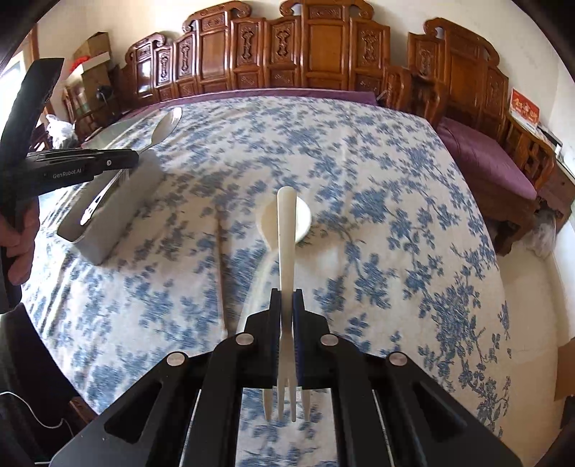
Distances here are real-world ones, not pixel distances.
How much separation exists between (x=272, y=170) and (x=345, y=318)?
0.234 m

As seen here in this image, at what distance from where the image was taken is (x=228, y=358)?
6.7 cm

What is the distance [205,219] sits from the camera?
0.870 feet

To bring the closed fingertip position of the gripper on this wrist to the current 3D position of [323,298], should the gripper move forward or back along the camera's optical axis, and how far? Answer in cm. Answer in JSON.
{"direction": "forward", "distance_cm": 6.7}

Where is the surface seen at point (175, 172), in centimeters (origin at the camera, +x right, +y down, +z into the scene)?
(-19.5, -12.4, 34.3)

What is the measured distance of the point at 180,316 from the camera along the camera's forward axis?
0.621 feet

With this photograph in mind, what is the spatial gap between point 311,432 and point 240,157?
381 millimetres

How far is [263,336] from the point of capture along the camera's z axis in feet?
0.277

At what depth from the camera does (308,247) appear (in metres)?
0.232

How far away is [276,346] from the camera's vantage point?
3.14 inches

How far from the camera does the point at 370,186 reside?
29.1 centimetres

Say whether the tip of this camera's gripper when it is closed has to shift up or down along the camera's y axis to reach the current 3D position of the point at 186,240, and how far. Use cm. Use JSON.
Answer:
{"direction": "up", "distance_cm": 3.9}

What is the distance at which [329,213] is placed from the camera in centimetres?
26.1

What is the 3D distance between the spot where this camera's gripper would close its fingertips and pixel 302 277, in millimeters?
83

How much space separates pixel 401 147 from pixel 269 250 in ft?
1.120

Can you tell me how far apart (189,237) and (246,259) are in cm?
8.2

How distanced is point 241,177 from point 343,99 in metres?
0.854

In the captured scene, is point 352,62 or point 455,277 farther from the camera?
point 352,62

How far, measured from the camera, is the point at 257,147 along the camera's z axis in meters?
0.368

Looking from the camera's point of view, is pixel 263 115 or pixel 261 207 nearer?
pixel 261 207

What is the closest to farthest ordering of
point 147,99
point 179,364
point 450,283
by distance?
1. point 179,364
2. point 450,283
3. point 147,99

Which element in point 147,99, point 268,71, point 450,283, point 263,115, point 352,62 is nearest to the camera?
point 450,283

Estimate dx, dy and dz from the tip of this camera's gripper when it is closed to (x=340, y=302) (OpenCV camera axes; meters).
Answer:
(0.049, 0.018, 0.064)

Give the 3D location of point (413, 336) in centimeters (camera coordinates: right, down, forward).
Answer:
(11.6, 8.6, 16.5)

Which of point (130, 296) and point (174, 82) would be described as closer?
point (130, 296)

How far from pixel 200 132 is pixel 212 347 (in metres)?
0.463

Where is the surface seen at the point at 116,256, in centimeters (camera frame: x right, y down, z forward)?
(-23.2, 1.9, 23.7)
